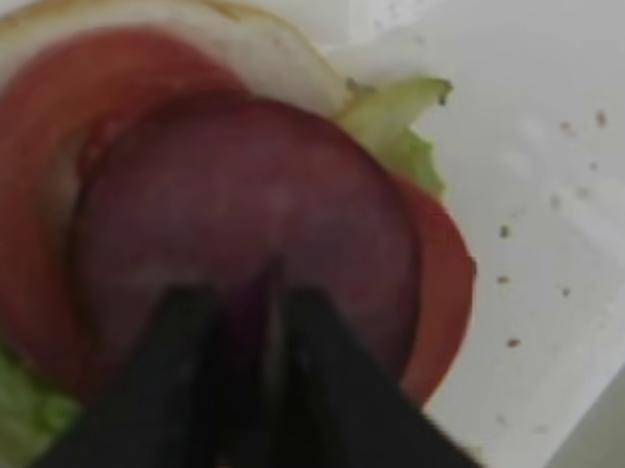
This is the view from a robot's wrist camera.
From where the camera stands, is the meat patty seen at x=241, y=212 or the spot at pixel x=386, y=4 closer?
meat patty seen at x=241, y=212
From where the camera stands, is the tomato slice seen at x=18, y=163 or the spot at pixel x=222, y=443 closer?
spot at pixel x=222, y=443
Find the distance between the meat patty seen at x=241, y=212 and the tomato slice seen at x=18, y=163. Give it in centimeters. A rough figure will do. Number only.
4
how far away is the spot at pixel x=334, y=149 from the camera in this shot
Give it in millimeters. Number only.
147
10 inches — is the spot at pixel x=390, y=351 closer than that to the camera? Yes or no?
Yes.
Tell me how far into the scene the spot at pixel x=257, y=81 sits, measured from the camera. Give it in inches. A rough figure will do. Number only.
6
